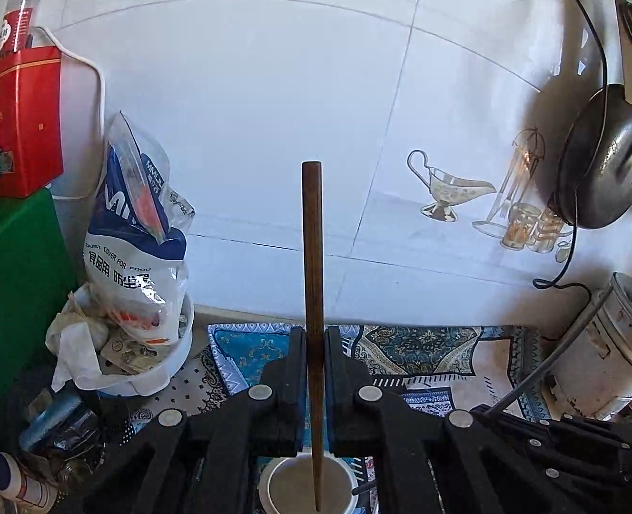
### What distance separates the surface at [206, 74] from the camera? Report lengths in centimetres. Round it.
25

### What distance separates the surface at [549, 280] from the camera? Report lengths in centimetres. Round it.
41

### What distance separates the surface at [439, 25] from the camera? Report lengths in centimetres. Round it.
21

